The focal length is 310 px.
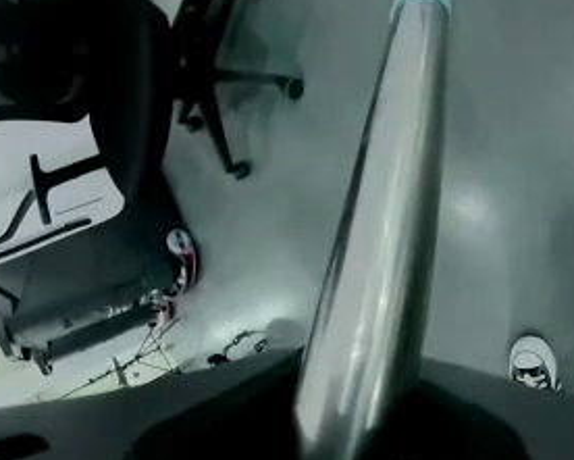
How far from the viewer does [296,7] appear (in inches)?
30.47

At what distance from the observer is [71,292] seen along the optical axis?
52.63 inches

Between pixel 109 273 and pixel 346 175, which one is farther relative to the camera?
pixel 109 273

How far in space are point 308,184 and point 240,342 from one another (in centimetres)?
98.6

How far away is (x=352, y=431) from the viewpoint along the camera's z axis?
8.0cm

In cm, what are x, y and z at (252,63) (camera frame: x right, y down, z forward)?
(-12.8, -55.2, 96.7)

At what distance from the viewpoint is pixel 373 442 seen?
79 mm

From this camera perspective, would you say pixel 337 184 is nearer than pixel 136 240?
Yes

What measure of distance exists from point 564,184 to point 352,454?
2.121 feet

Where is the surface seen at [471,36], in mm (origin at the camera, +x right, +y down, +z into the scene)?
(364, -388, 489)

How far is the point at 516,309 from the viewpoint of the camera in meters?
0.595

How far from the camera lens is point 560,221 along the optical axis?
18.80 inches

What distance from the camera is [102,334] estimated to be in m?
2.152

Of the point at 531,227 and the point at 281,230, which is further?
the point at 281,230

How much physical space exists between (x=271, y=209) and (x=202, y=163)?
47.2 centimetres

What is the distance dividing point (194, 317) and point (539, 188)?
2022 mm

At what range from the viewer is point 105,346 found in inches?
94.65
